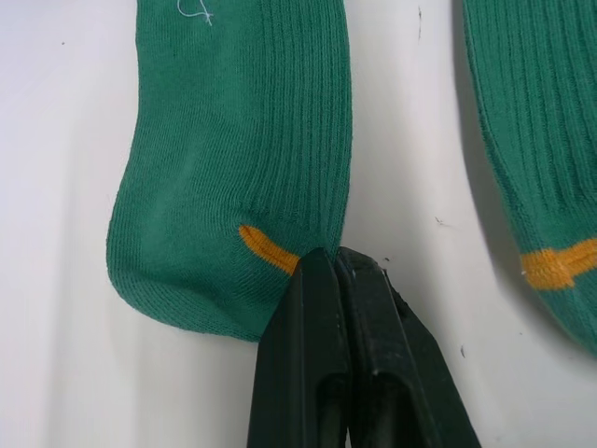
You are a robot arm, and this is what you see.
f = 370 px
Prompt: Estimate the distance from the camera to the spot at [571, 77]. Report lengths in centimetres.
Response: ~9.1 centimeters.

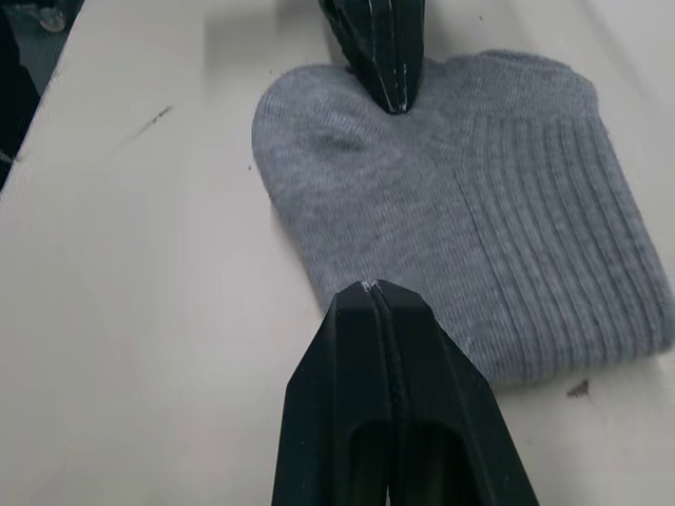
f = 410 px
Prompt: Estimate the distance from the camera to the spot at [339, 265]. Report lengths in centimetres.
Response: ~11.0 centimeters.

